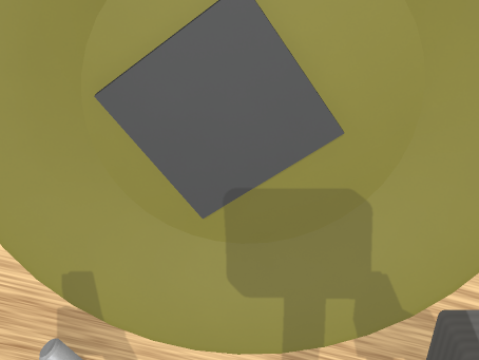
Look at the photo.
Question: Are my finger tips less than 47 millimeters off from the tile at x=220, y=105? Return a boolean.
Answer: false

